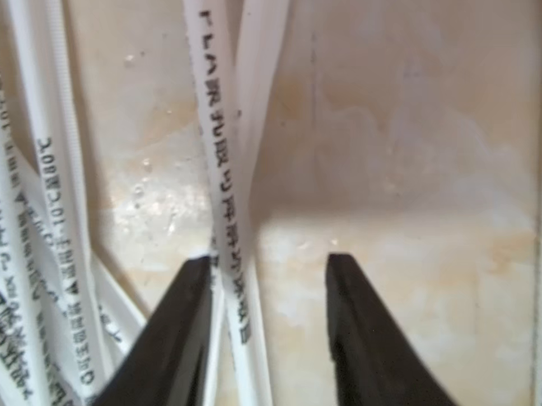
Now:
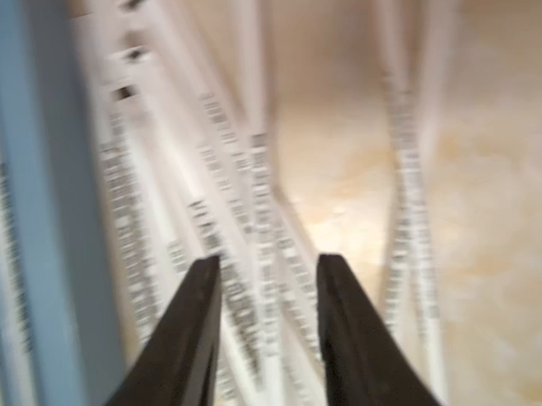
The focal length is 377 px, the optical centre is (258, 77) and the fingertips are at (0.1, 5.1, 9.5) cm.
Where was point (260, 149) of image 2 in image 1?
out of view
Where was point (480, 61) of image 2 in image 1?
out of view
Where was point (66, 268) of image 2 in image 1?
out of view
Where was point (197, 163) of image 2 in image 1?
out of view
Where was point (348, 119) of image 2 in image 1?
[142, 58]
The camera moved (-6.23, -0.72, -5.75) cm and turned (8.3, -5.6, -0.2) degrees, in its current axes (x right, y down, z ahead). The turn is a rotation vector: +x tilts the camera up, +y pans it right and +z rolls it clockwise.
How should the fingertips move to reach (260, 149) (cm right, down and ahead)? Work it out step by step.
In image 1: out of view, so can't triangulate
Depth ≈ 17.2 cm
Right of the camera ≈ 0.1 cm
Down from the camera ≈ 3.1 cm
Offset = (right, down, depth) - fingertips = (0.1, 3.1, 17.2) - (0.1, 5.1, 9.5) = (0.0, -2.0, 7.7) cm
Would the fingertips close on that exact spot? no
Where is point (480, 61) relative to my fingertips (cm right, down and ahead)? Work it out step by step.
In image 1: out of view, so can't triangulate
Depth ≈ 15.8 cm
Right of the camera = (x - centre x) × depth / focal length = (480 - 258) × 15.8 / 377 = 9.3 cm
Down from the camera = (y - centre y) × depth / focal length = (61 - 77) × 15.8 / 377 = -0.7 cm
Offset = (right, down, depth) - fingertips = (9.3, -0.7, 15.8) - (0.1, 5.1, 9.5) = (9.2, -5.8, 6.3) cm
Would the fingertips close on that exact spot? no
